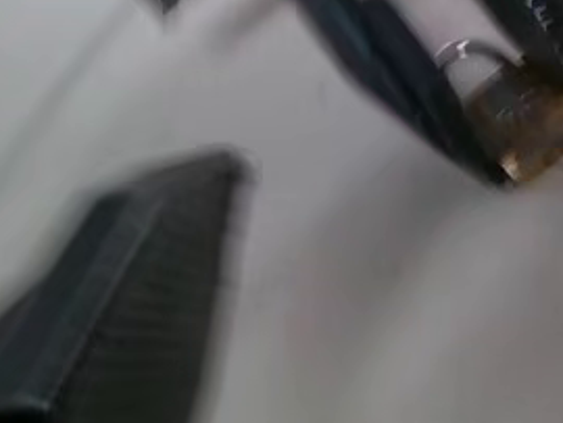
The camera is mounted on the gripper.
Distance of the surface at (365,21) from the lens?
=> The surface at (365,21) appears at a camera distance of 6.3 in.
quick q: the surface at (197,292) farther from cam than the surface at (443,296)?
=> No.
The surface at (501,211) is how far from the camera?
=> The photo places the surface at (501,211) at a depth of 6.7 in.
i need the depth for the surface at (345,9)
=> The camera depth at the surface at (345,9) is 6.3 in.
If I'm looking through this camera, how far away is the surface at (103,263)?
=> From where the picture was taken, the surface at (103,263) is about 2.9 in away.
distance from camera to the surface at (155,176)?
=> The surface at (155,176) appears at a camera distance of 3.4 in.
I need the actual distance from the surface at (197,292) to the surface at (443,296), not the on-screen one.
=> The estimated distance from the surface at (443,296) to the surface at (197,292) is 3.4 in.
